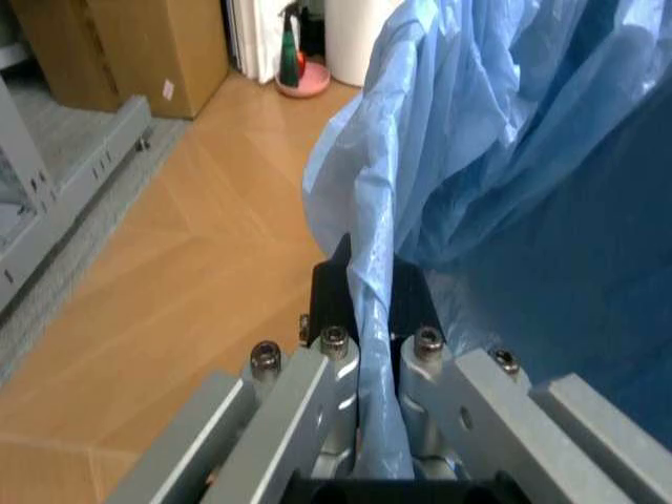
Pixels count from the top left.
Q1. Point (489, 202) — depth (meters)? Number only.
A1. 0.196

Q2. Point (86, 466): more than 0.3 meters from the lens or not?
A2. Yes

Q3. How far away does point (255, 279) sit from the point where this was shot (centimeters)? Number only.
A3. 73.6

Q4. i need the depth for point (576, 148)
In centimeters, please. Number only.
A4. 16.9

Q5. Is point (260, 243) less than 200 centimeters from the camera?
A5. Yes

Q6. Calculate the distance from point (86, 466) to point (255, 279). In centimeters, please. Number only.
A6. 36.5

